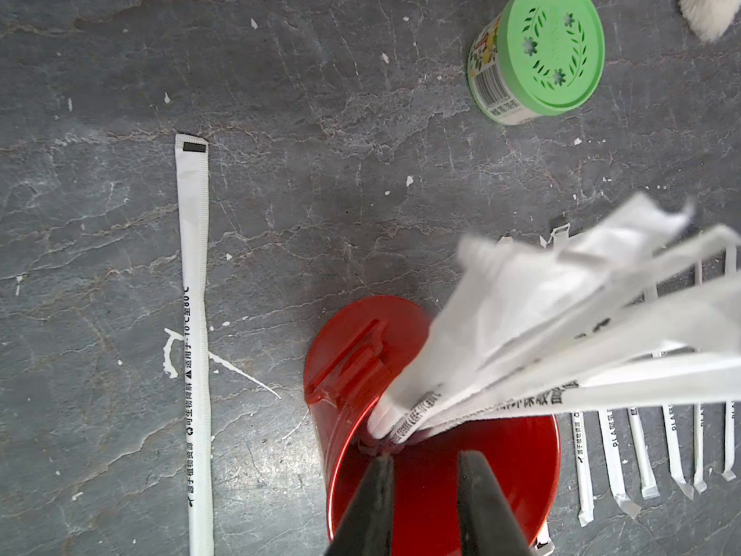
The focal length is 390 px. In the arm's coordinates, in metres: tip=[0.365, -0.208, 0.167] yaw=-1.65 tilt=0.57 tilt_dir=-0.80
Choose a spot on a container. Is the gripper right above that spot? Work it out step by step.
Container: pixel (352, 357)
Where the gripper would land: (381, 415)
Offset right in the picture ~ -0.004 m
Offset up in the picture ~ 0.011 m
Picture right, in the arm's axes = (cos(yaw), sin(yaw)) = (cos(-1.65), sin(-1.65)) = (-0.079, -0.997)
Picture up, in the arm's axes = (-sin(yaw), cos(yaw)) = (0.997, -0.079)
Move = offset right * picture right + offset up * picture up = -0.004 * (-0.079, -0.997) + 0.011 * (0.997, -0.079) = (0.011, 0.003) m
Target = tip + move = (0.365, -0.208) + (0.011, 0.003) = (0.376, -0.205) m
Distance to move = sqrt(0.011**2 + 0.003**2) = 0.011 m
Lined up (within 0.02 m)? 0.011 < 0.02, so yes
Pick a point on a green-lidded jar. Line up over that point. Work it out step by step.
Green-lidded jar: pixel (538, 52)
Where the gripper would land: (381, 415)
Offset right in the picture ~ 0.107 m
Offset up in the picture ~ 0.152 m
Picture right, in the arm's axes = (cos(yaw), sin(yaw)) = (cos(-1.65), sin(-1.65)) = (-0.079, -0.997)
Picture up, in the arm's axes = (-sin(yaw), cos(yaw)) = (0.997, -0.079)
Move = offset right * picture right + offset up * picture up = 0.107 * (-0.079, -0.997) + 0.152 * (0.997, -0.079) = (0.143, -0.119) m
Target = tip + move = (0.365, -0.208) + (0.143, -0.119) = (0.508, -0.327) m
Distance to move = sqrt(0.143**2 + (-0.119)**2) = 0.186 m
Already lined up (within 0.02 m)? 0.186 >= 0.02, so no
